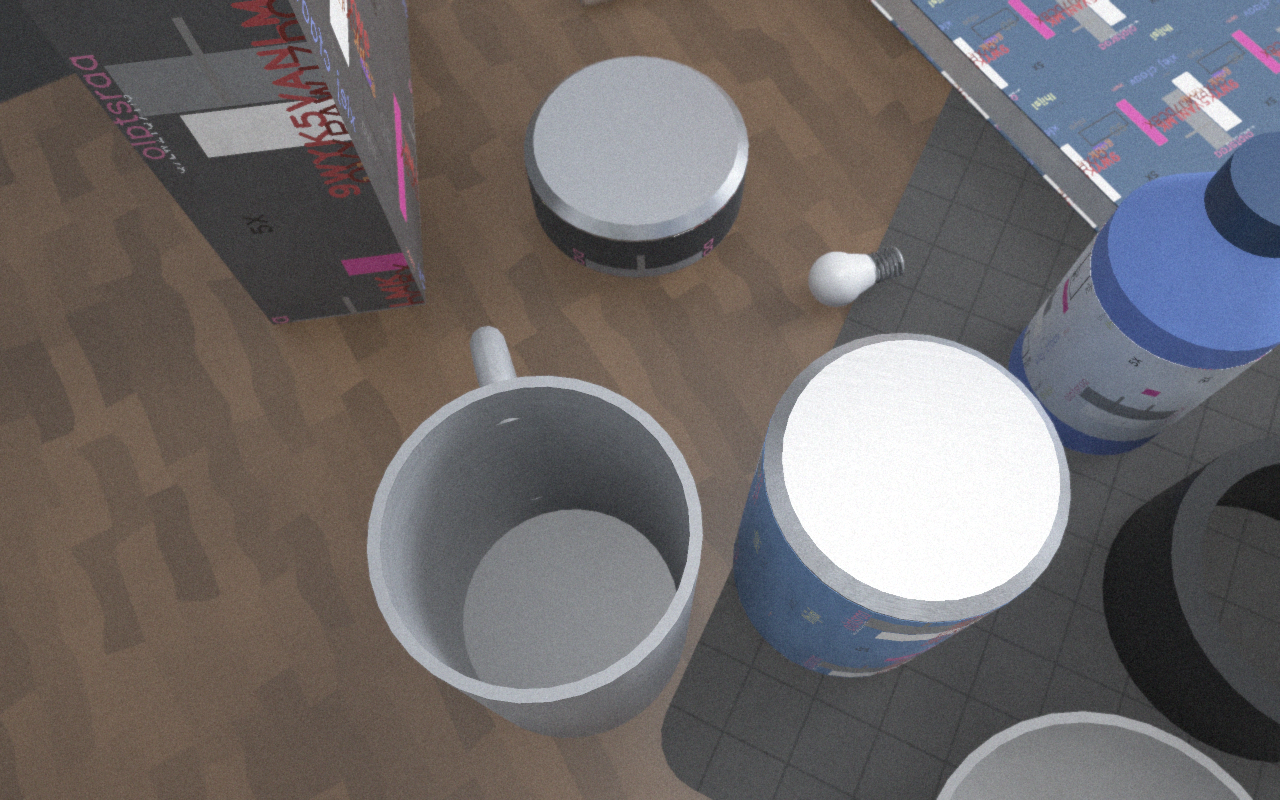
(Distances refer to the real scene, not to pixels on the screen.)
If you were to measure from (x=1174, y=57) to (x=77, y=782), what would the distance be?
483 millimetres

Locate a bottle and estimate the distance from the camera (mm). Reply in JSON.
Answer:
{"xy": [1161, 305], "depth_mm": 271}

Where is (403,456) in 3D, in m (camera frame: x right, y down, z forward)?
(-0.057, 0.014, 0.236)

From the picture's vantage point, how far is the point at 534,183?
0.362m

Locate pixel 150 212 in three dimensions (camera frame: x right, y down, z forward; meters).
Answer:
(-0.199, -0.076, 0.397)

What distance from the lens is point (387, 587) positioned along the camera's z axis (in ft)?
0.737

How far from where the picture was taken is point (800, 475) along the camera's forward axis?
0.765 feet

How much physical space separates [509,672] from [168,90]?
0.656ft

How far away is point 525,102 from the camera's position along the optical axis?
1.365 ft

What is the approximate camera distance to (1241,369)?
0.287m

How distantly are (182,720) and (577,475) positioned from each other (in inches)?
6.08

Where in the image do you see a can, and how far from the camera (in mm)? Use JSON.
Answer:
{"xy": [896, 503], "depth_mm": 230}

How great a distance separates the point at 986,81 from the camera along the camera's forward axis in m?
0.397

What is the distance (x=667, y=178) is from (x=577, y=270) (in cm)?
5.3

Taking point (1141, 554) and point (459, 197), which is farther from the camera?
point (459, 197)

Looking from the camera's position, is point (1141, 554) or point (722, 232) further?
point (722, 232)

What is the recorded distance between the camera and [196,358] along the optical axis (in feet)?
1.217

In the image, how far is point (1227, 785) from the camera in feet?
0.900

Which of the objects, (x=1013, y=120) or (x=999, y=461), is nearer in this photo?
(x=999, y=461)
